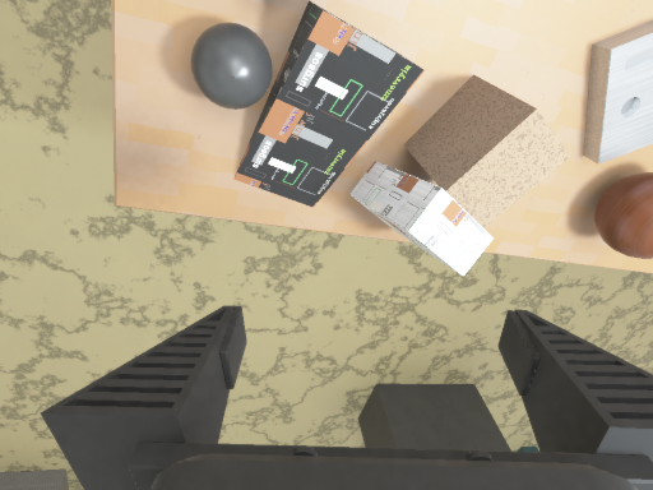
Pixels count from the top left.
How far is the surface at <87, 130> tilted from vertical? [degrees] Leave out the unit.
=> 90
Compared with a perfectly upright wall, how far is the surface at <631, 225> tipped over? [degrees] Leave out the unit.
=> 27
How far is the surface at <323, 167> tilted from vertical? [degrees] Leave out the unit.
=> 70
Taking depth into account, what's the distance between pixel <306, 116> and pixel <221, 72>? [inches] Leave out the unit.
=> 2
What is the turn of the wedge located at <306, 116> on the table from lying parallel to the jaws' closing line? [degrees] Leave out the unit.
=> 61
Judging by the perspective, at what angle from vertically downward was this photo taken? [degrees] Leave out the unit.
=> 38
